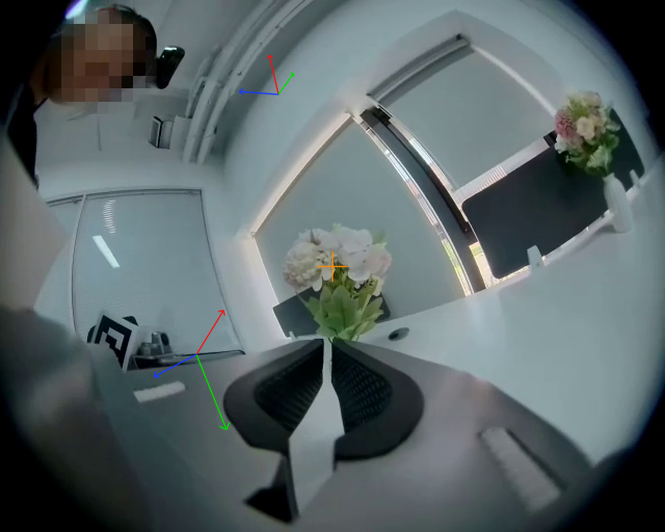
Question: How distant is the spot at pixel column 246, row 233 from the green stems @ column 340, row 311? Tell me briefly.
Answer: Just about 142.9cm.

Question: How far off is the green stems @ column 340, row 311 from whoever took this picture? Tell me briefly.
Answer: Depth: 15.6cm.

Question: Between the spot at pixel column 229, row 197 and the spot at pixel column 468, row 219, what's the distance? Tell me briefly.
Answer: roughly 177.1cm

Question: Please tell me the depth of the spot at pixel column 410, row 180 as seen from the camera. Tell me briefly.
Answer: Close to 59.5cm.

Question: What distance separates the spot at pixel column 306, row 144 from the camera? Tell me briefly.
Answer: It's about 76.3cm away.

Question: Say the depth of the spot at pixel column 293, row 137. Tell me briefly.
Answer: It's roughly 72.2cm from the lens.

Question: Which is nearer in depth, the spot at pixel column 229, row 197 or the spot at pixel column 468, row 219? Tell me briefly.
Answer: I'd say the spot at pixel column 468, row 219.

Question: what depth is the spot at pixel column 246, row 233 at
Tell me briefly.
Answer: That's 131.0cm.

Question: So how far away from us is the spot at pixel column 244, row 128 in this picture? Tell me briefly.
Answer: About 107.4cm.

